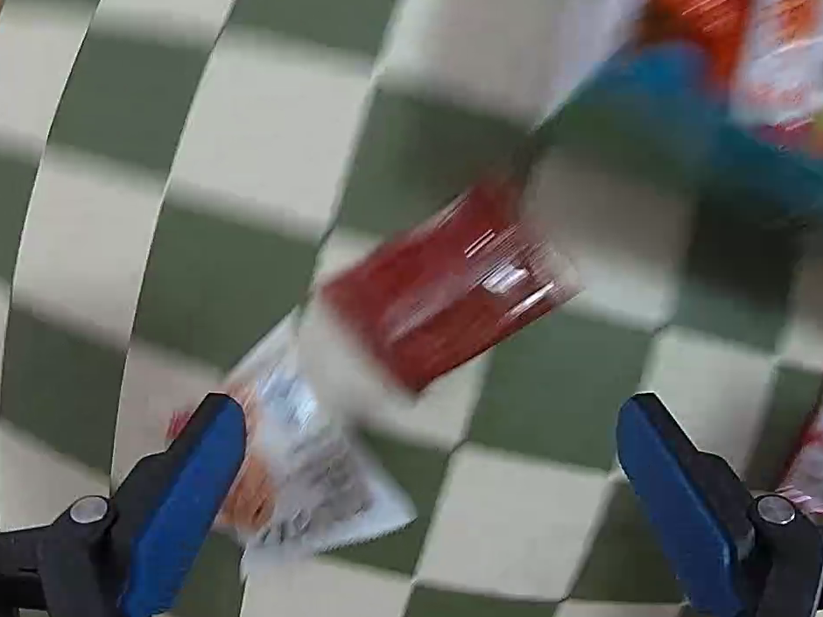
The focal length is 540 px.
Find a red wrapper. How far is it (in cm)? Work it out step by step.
Location: (446, 289)
Opposite edges: (362, 341), (537, 233)
Size in the image = √((537 − 362)² + (341 − 233)²) = 206 px
True size ≈ 9.1 cm
Distance = focal length × true size / size in the image = 540 × 9.1 / 206 = 23.9 cm
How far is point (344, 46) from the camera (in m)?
0.23
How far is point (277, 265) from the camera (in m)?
0.23
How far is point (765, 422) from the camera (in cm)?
24.7
